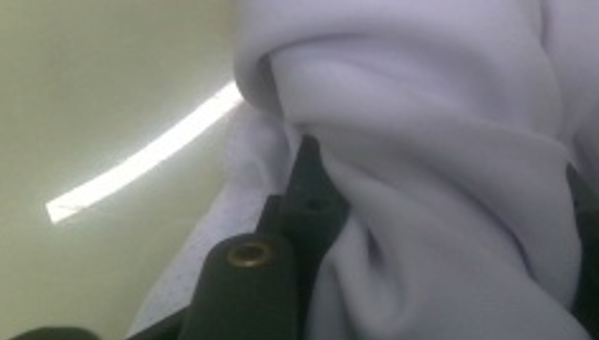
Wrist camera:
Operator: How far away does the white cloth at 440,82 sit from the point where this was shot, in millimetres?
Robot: 81 millimetres
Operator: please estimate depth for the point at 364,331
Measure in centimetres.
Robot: 7 centimetres
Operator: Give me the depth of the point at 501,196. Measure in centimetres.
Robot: 8 centimetres
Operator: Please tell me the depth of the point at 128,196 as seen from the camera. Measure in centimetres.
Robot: 16 centimetres
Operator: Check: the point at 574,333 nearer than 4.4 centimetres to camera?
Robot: nope
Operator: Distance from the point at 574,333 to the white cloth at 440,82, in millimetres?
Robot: 39 millimetres
